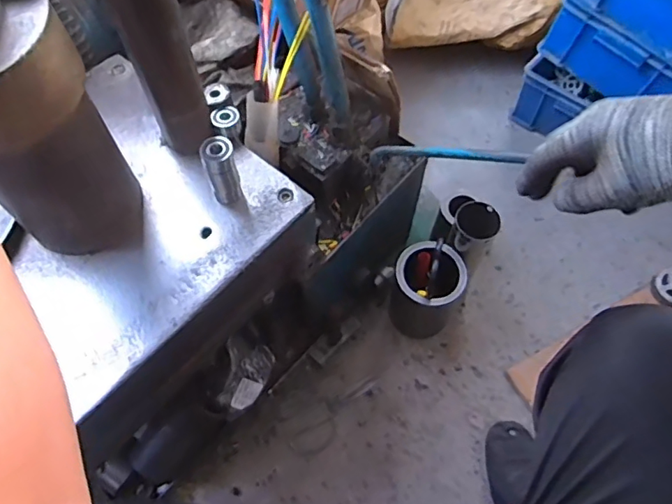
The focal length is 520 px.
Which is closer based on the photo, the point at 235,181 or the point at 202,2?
the point at 235,181

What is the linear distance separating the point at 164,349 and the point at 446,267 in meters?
0.493

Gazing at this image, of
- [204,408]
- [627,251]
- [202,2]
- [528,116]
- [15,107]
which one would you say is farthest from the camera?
[528,116]

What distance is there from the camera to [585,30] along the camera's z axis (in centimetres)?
102.7

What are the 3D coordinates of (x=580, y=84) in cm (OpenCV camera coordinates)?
(53.7, -36.7, 114.3)

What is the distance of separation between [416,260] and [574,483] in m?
0.450

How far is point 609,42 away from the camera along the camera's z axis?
100.5 centimetres

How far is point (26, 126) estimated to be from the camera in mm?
411

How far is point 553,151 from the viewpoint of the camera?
398 mm

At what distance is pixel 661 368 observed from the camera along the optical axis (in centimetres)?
50.2

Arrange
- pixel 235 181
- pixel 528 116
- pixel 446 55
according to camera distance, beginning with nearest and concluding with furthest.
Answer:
pixel 235 181, pixel 528 116, pixel 446 55

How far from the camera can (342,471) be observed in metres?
0.903

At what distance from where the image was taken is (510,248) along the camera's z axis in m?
1.089

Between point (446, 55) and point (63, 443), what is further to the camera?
point (446, 55)

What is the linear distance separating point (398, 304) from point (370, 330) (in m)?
0.081

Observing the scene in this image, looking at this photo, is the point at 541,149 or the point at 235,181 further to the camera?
the point at 235,181

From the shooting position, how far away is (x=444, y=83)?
1.345 m

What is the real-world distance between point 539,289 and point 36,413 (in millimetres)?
991

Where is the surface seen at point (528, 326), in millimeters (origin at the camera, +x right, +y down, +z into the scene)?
(386, 149, 1037)

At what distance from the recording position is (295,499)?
0.875 m

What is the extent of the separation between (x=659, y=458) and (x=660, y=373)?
3.16 inches

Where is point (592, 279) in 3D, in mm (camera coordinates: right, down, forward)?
(531, 57, 1072)

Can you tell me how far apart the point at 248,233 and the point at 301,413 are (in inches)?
19.00
